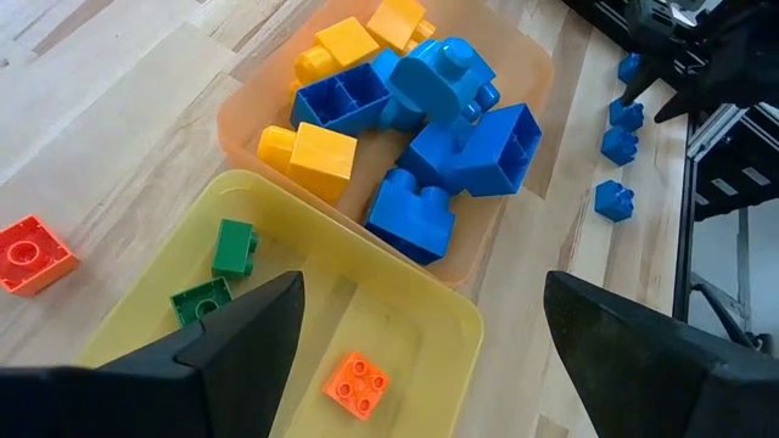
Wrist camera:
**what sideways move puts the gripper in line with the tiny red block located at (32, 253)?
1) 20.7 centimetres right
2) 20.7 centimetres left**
2)

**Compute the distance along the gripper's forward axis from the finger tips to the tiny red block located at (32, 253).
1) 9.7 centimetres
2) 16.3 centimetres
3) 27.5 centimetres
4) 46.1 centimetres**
1)

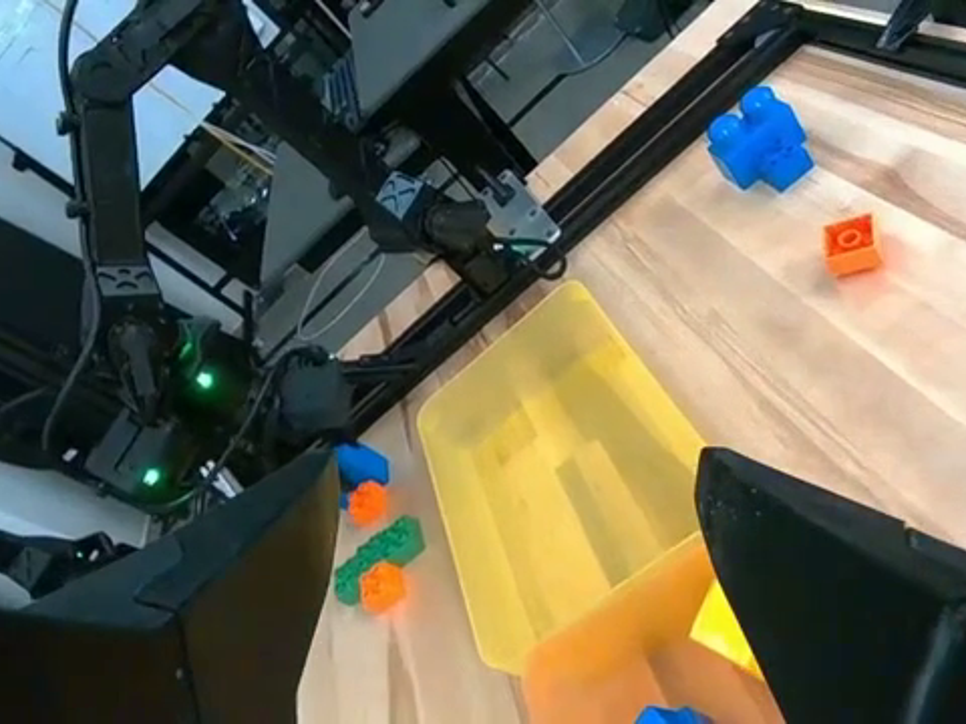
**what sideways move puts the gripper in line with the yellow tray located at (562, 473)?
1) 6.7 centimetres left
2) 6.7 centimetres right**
2)

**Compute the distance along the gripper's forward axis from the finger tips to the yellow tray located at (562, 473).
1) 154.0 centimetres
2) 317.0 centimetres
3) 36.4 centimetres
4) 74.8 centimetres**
3)

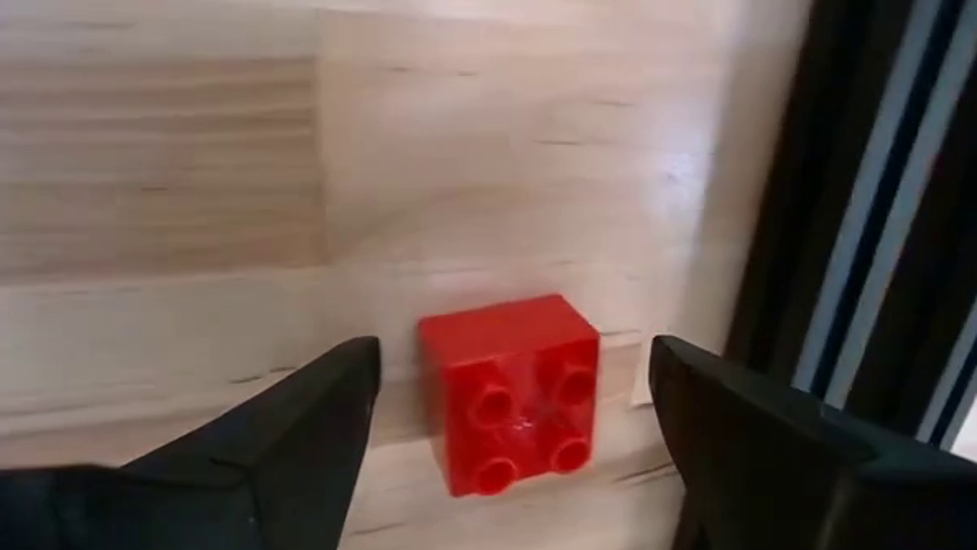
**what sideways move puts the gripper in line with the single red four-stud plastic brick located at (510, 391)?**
0.3 centimetres left

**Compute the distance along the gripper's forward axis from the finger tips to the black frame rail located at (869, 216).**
2.0 centimetres

